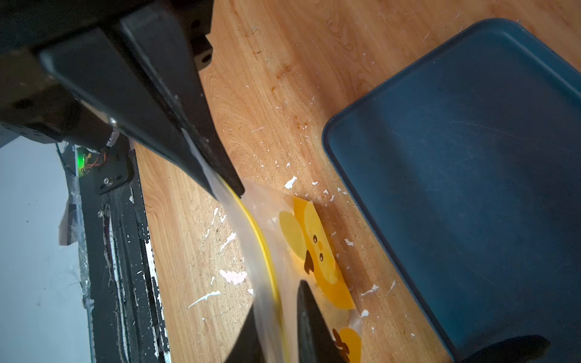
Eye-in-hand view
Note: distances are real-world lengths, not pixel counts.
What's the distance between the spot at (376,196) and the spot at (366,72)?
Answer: I get 16.6 centimeters.
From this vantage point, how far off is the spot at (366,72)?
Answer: About 28.9 centimeters.
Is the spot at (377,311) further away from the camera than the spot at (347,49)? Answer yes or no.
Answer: no
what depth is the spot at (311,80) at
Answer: It's 30.6 centimeters away.
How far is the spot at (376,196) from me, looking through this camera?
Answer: Approximately 25.0 centimeters.
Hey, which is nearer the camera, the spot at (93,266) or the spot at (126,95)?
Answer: The spot at (126,95) is in front.
